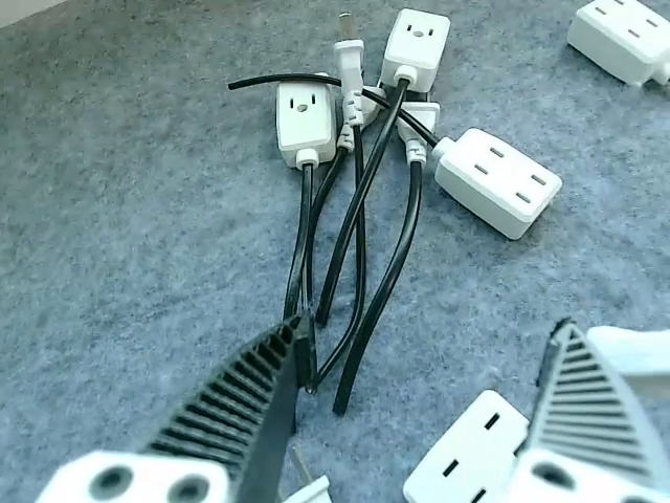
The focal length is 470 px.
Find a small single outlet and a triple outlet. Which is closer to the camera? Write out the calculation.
Small single outlet: pixel (306, 112), depth ≈ 24.7 cm
Triple outlet: pixel (498, 179), depth ≈ 20.8 cm
Depths: 20.8 < 24.7
Closer: triple outlet
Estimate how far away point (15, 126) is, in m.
0.298
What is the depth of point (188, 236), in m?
0.241
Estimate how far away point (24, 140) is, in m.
0.291
